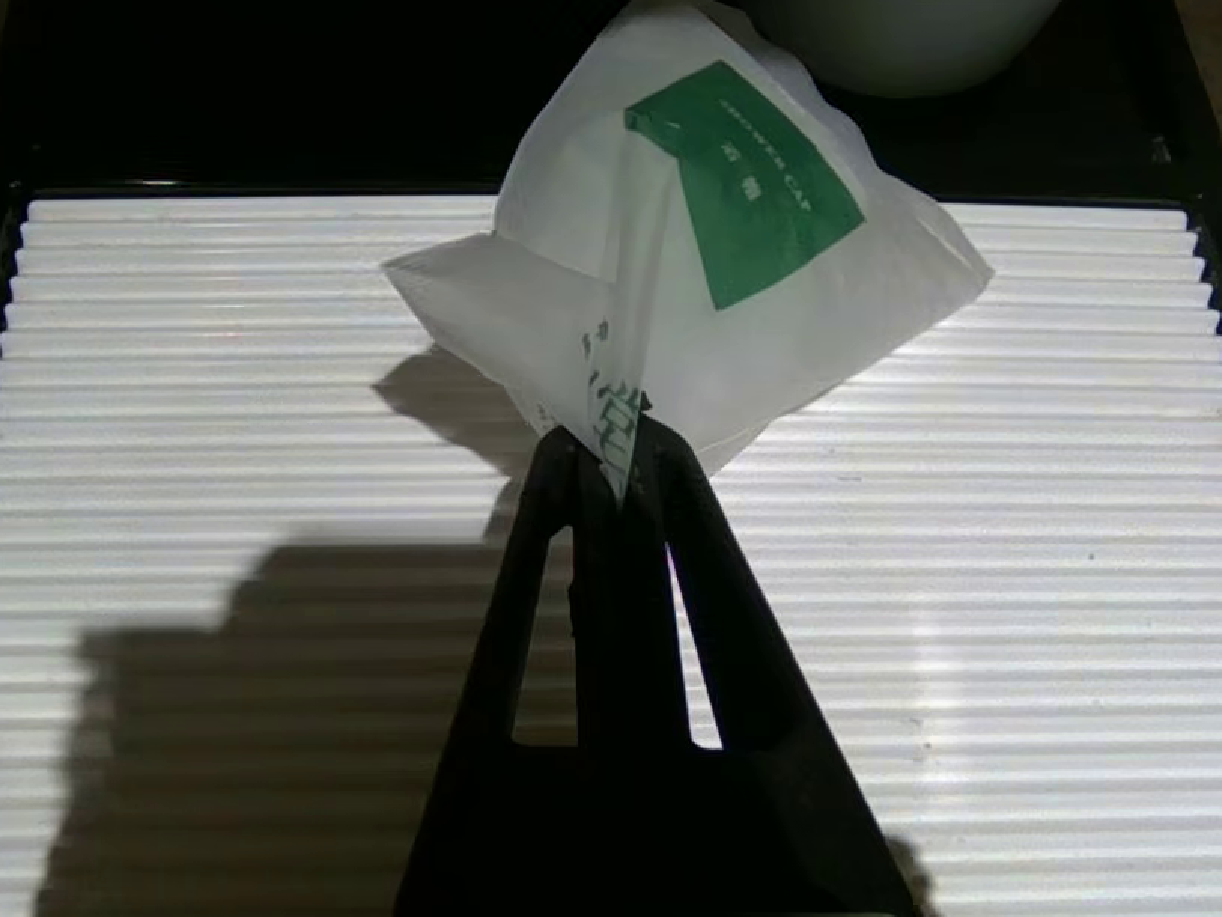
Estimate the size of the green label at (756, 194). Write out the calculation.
Physical span: about 3.0 cm
Edge pixels: (695, 72), (794, 270)
Apparent span = sqrt((794 - 695)^2 + (270 - 72)^2) = 221 px
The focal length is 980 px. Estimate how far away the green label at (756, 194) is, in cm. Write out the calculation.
Depth = focal length * physical span / apparent span = 980 * 3.0 / 221 = 13.3 cm
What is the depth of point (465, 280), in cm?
12.9
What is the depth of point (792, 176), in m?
0.13
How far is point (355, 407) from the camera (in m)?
0.15
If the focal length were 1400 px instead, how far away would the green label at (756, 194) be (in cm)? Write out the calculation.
Depth = focal length * physical span / apparent span = 1400 * 3.0 / 221 = 19.0 cm
